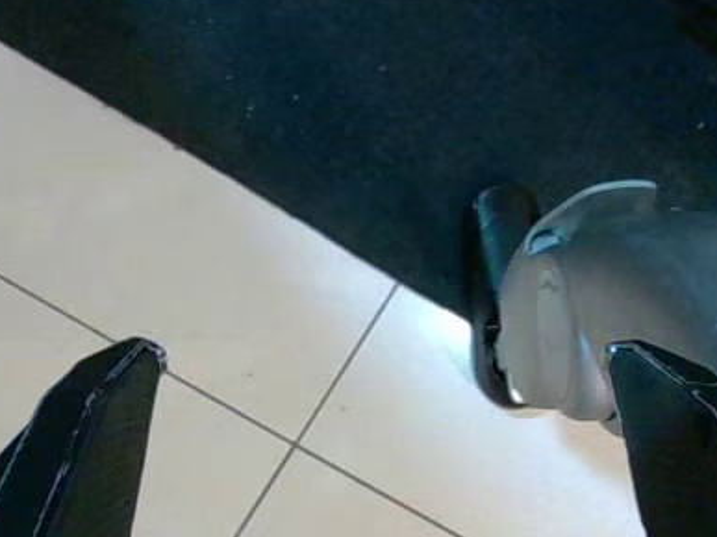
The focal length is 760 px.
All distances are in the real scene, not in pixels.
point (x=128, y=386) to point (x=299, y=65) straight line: 56.5cm
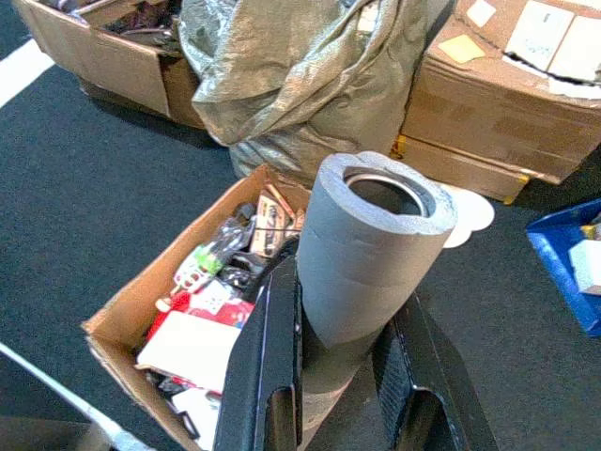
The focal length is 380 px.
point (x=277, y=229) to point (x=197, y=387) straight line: 35.4cm
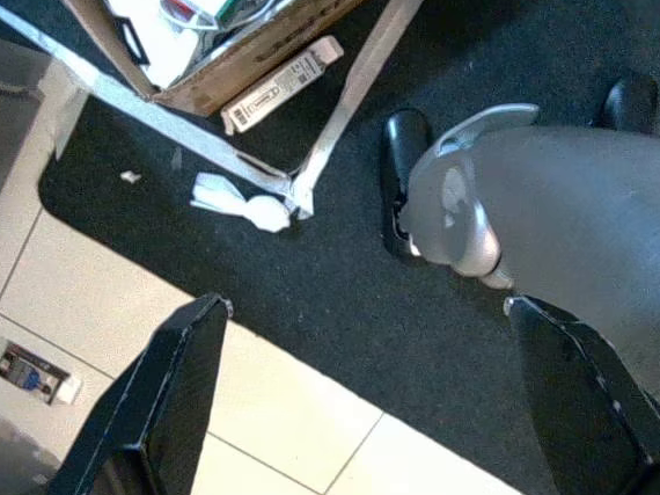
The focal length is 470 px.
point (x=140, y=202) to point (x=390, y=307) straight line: 38.1cm
